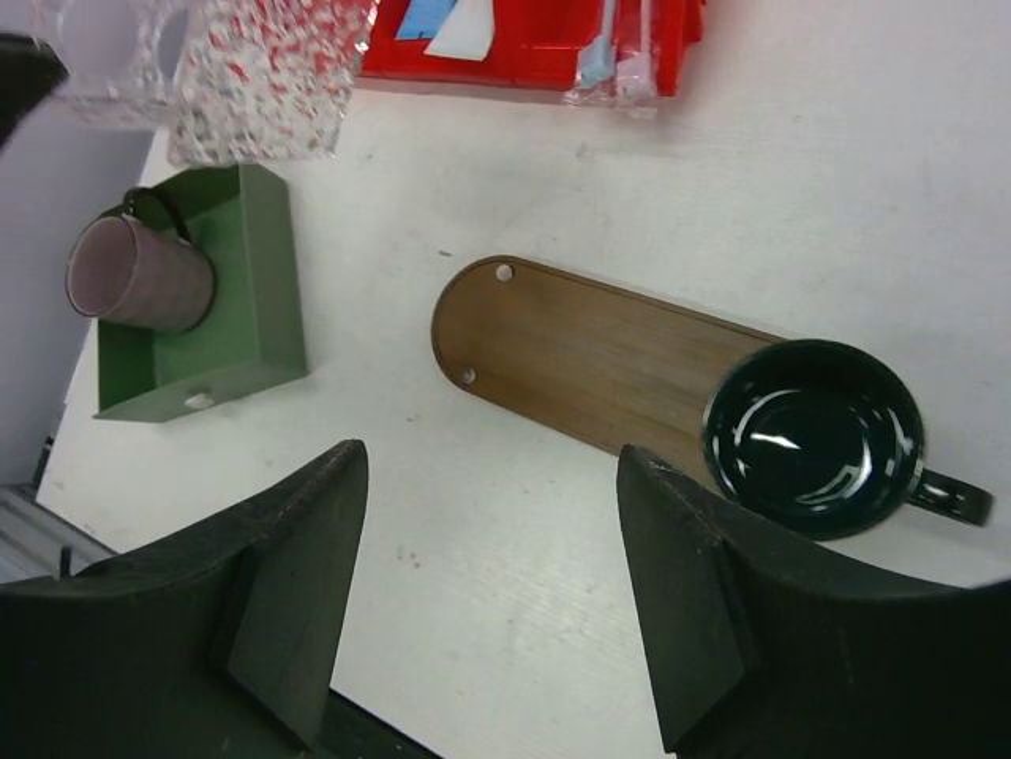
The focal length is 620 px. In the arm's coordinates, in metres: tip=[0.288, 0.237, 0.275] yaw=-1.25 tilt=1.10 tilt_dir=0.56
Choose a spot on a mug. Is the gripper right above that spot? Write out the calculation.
Mug: pixel (812, 427)
Going straight down, the gripper lands at: (675, 476)
Error right in the image: about 0.080 m
Error up in the image: about 0.025 m
Image right, in the arm's axes = (cos(yaw), sin(yaw)) = (cos(-1.25), sin(-1.25)) = (0.315, -0.949)
Image up, in the arm's axes = (-sin(yaw), cos(yaw)) = (0.949, 0.315)
Move = error right * image right + error up * image up = 0.080 * (0.315, -0.949) + 0.025 * (0.949, 0.315) = (0.049, -0.068) m
New position = tip + move = (0.288, 0.237) + (0.049, -0.068) = (0.337, 0.169) m
Distance to move = sqrt(0.049^2 + (-0.068)^2) = 0.084 m
Lined up (within 0.02 m)? 0.084 >= 0.02, so no
